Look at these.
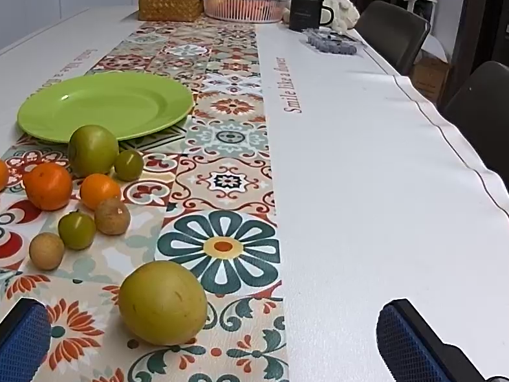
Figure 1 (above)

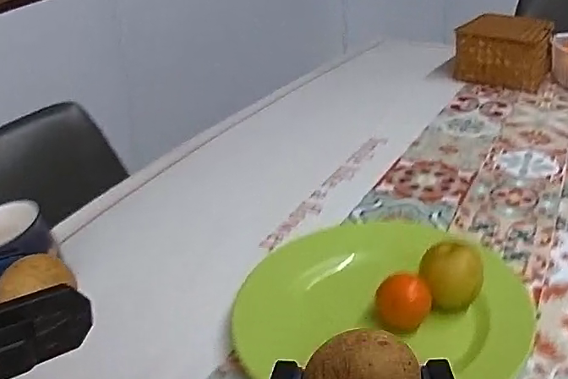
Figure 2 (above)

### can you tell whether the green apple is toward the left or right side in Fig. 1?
left

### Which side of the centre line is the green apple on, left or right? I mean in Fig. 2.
right

